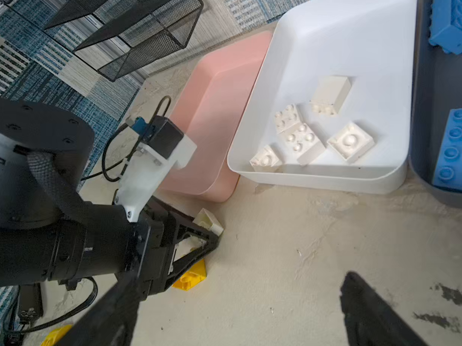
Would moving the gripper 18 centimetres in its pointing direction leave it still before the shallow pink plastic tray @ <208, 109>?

yes

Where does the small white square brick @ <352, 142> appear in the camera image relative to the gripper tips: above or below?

above

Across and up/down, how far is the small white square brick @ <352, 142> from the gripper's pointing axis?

11.4 centimetres right, 2.8 centimetres down

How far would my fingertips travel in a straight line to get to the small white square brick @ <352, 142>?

20.2 centimetres

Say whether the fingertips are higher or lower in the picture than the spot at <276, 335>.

higher

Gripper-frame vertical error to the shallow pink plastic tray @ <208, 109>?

7.4 centimetres down

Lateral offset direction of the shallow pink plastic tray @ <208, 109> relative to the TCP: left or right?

left

